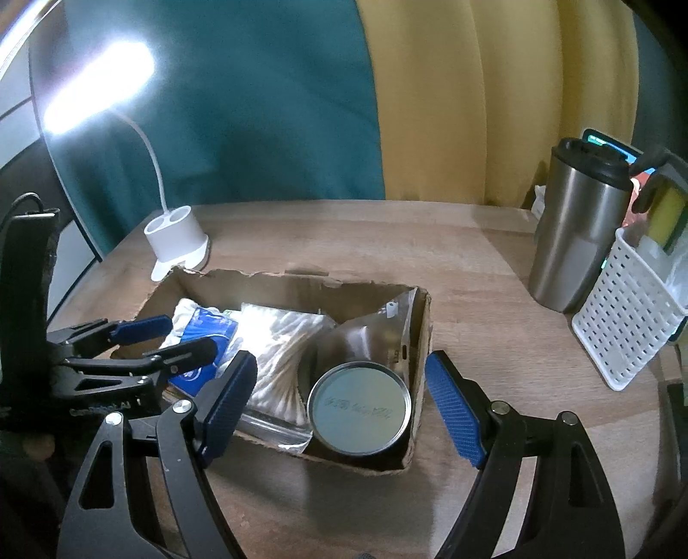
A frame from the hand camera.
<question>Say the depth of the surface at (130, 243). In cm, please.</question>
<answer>around 46.2 cm</answer>
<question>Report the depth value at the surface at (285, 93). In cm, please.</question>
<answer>around 30.6 cm</answer>
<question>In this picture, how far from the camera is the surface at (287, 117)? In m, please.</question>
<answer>around 0.337 m</answer>
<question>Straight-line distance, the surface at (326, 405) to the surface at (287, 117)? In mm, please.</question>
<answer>around 381 mm</answer>
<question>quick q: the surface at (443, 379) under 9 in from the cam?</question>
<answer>yes</answer>
